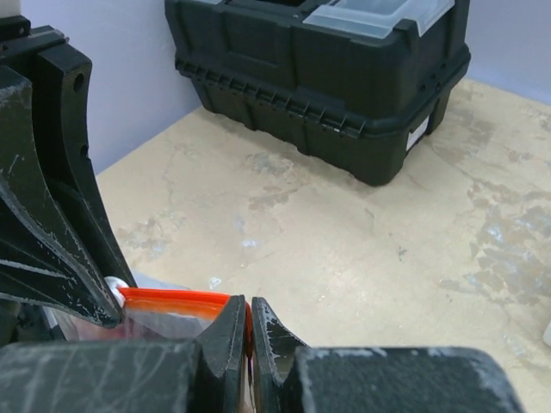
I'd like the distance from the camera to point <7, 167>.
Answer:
117mm
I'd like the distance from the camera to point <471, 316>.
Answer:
394mm
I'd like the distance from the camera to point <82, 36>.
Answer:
548mm
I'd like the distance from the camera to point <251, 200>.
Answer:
550mm
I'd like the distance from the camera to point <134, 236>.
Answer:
549mm
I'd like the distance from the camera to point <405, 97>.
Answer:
415mm
